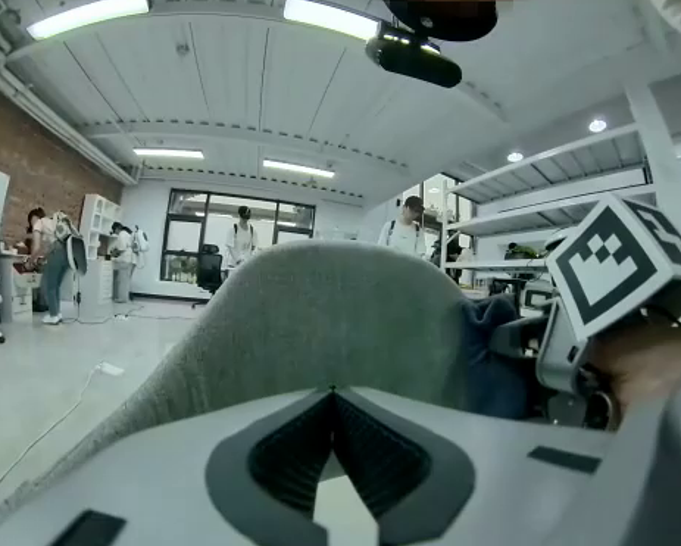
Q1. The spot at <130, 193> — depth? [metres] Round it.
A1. approximately 3.5 m

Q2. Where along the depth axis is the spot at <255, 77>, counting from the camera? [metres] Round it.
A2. approximately 1.9 m

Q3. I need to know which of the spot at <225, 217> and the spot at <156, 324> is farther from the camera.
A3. the spot at <225, 217>

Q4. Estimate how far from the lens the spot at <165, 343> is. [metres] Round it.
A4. approximately 1.8 m

